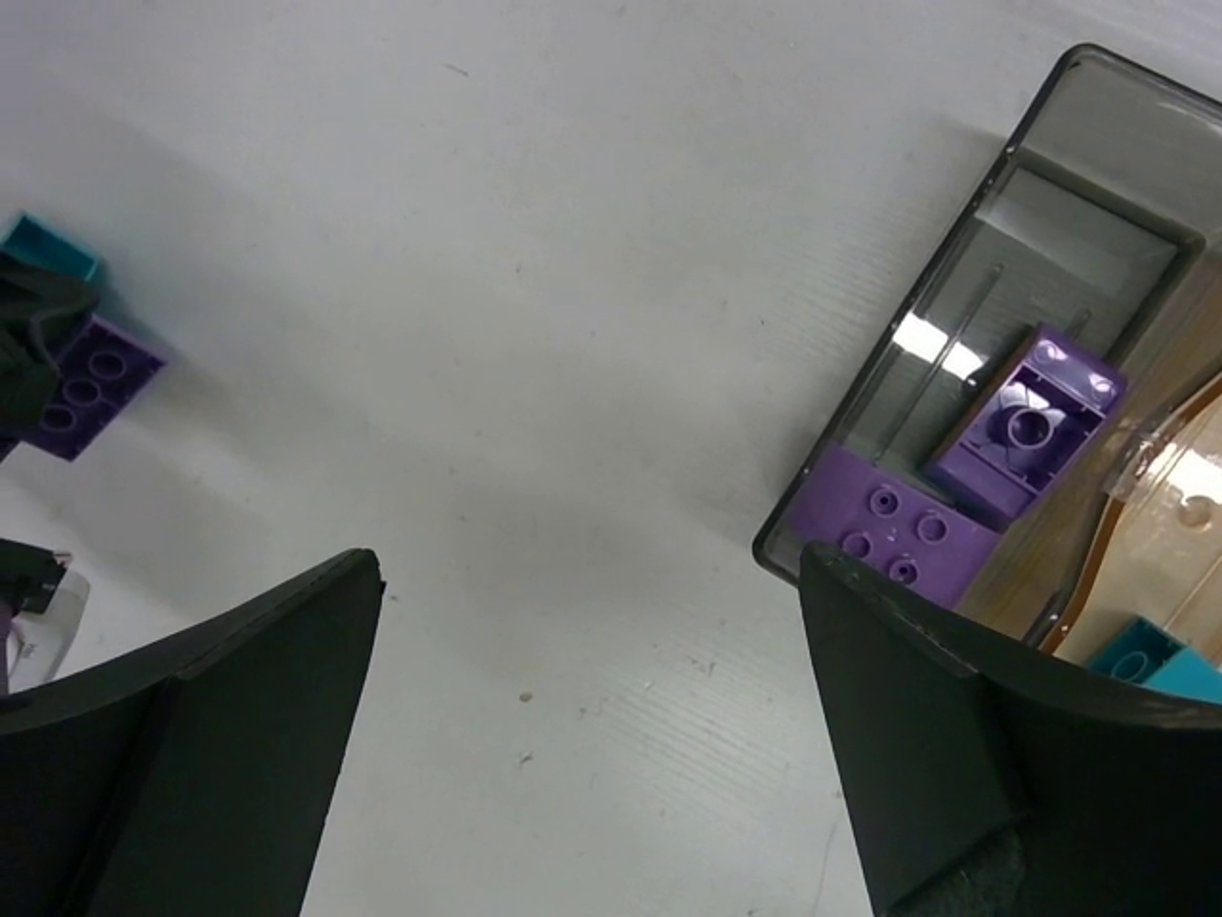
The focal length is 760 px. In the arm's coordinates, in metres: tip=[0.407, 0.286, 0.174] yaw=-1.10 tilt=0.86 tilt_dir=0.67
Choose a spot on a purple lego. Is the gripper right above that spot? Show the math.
Purple lego: at (850, 505)
Going straight down, the gripper lands at: (689, 500)
Gap right in the image ≈ 0.056 m
Gap up in the image ≈ 0.003 m
Image right, in the arm's axes = (cos(yaw), sin(yaw)) = (cos(-1.10), sin(-1.10)) = (0.454, -0.891)
Image up, in the arm's axes = (-sin(yaw), cos(yaw)) = (0.891, 0.454)
Move = gap right × image right + gap up × image up = 0.056 × (0.454, -0.891) + 0.003 × (0.891, 0.454) = (0.028, -0.049) m
Target = tip + move = (0.407, 0.286) + (0.028, -0.049) = (0.435, 0.237) m
Distance to move = √(0.028² + (-0.049)²) = 0.056 m
Lined up (within 0.02 m)? 0.056 ≥ 0.02, so no
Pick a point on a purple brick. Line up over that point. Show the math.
Purple brick: at (107, 363)
Going straight down, the gripper lands at: (689, 500)
Gap right in the image ≈ -0.234 m
Gap up in the image ≈ 0.058 m
Image right, in the arm's axes = (cos(yaw), sin(yaw)) = (cos(-1.10), sin(-1.10)) = (0.454, -0.891)
Image up, in the arm's axes = (-sin(yaw), cos(yaw)) = (0.891, 0.454)
Move = gap right × image right + gap up × image up = -0.234 × (0.454, -0.891) + 0.058 × (0.891, 0.454) = (-0.055, 0.235) m
Target = tip + move = (0.407, 0.286) + (-0.055, 0.235) = (0.352, 0.521) m
Distance to move = √((-0.055)² + 0.235²) = 0.241 m
Lined up to begin with (within 0.02 m)? 0.241 ≥ 0.02, so no
